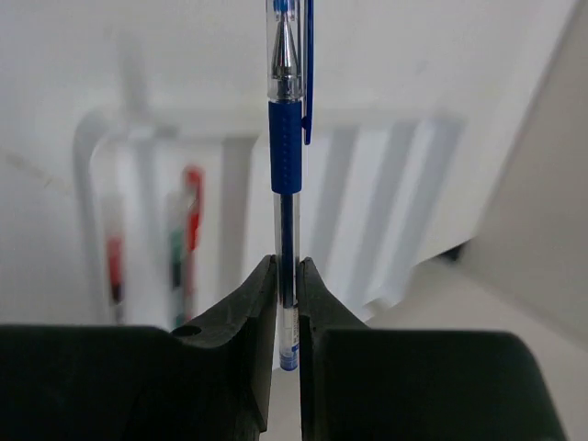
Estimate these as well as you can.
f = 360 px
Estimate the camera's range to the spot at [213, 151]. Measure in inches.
approximately 10 inches

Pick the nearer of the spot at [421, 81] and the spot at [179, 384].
the spot at [179, 384]

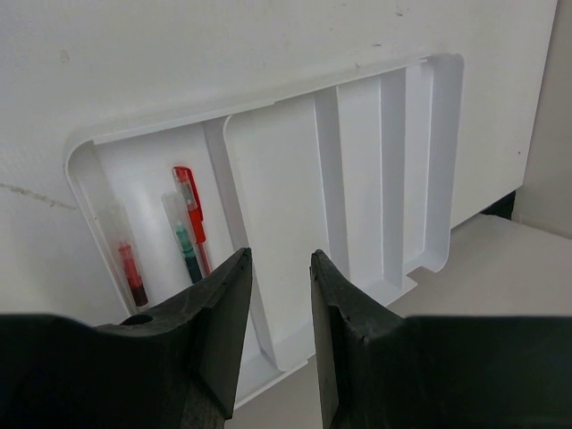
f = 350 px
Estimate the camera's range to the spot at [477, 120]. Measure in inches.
approximately 18 inches

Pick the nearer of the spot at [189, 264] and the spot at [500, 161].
the spot at [189, 264]

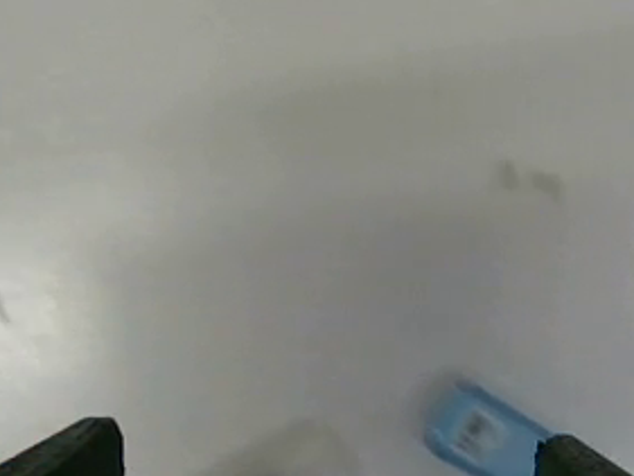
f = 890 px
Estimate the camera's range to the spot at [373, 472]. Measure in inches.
approximately 11 inches

